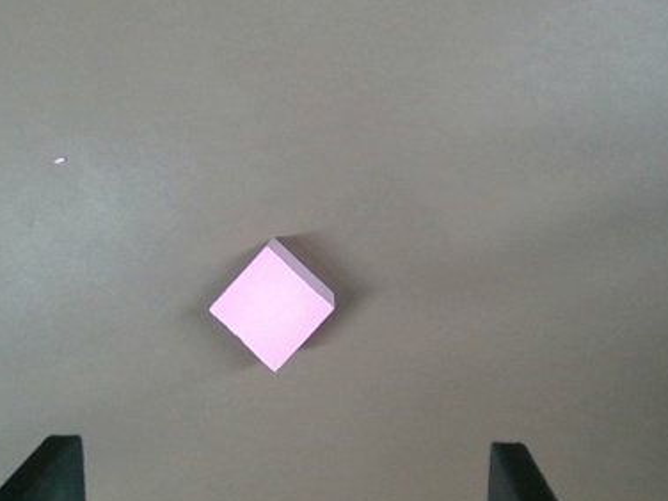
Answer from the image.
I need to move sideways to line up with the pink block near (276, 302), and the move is 0.03 m left.
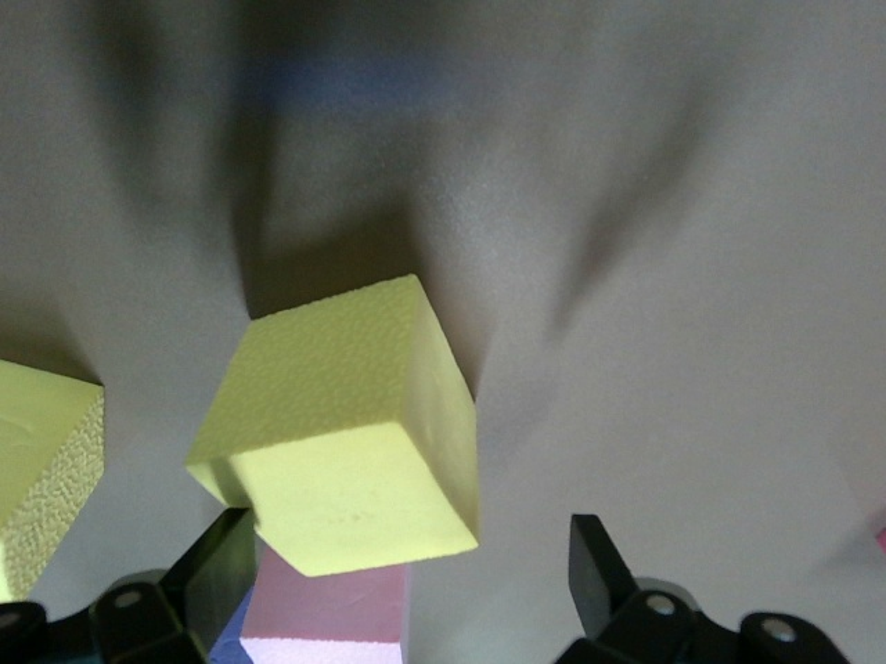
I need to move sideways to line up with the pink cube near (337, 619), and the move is 0.03 m left.
